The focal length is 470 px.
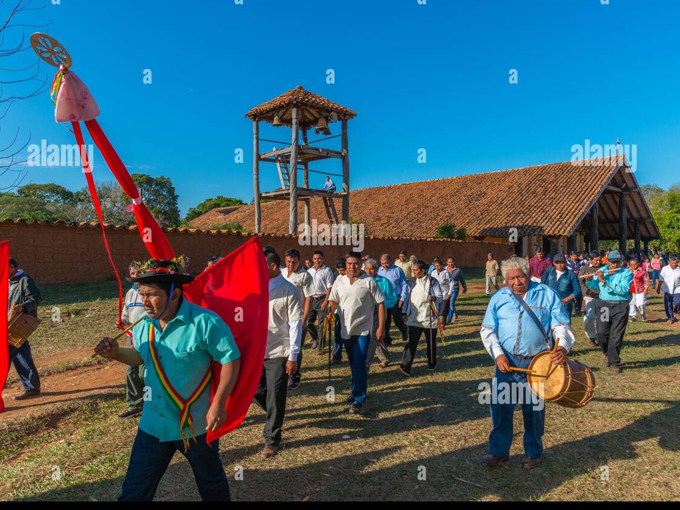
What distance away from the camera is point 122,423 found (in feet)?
18.3

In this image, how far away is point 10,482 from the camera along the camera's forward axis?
4.14 m

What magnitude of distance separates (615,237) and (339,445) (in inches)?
1401

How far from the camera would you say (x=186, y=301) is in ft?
10.1

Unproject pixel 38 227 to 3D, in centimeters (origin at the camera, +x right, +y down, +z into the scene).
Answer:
(-905, -83, 1408)

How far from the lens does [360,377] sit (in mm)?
5966

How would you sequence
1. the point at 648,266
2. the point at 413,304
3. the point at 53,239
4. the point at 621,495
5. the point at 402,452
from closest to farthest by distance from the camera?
the point at 621,495, the point at 402,452, the point at 413,304, the point at 53,239, the point at 648,266

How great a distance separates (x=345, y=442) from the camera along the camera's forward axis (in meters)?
5.06

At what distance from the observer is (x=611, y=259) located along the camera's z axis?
8.31m

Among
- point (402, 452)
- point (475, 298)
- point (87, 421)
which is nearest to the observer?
point (402, 452)

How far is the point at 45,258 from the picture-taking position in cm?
1422

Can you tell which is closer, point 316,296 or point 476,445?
point 476,445

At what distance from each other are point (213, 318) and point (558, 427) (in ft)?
14.6

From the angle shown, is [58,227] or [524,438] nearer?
[524,438]

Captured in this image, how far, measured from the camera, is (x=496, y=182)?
33.6 meters

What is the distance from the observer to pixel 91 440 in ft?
16.6

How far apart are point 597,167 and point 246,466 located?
30.8 m

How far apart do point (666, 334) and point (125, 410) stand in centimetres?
1175

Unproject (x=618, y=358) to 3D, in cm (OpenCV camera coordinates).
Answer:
(470, 175, 809)

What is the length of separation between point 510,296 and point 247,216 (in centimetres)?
3773

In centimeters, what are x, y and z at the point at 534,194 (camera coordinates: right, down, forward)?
(1197, -369, 2953)

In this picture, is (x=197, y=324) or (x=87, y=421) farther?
(x=87, y=421)

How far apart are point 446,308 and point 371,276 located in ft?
19.1
